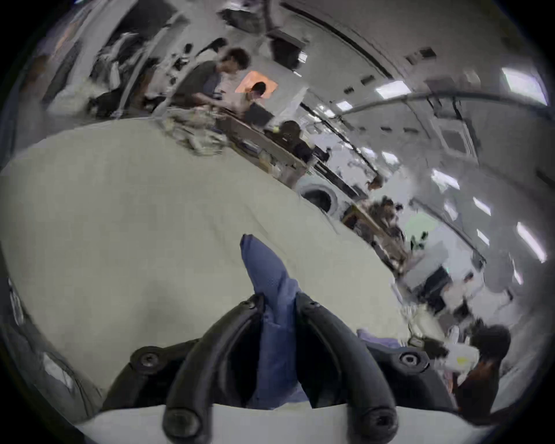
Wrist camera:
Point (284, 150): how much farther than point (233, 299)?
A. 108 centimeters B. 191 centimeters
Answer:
A. 108 centimeters
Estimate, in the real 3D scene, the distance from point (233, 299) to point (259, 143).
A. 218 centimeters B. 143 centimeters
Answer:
B. 143 centimeters
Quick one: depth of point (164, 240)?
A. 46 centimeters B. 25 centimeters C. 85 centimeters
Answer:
B. 25 centimeters
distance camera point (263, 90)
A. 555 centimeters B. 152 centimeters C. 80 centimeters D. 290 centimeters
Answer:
B. 152 centimeters
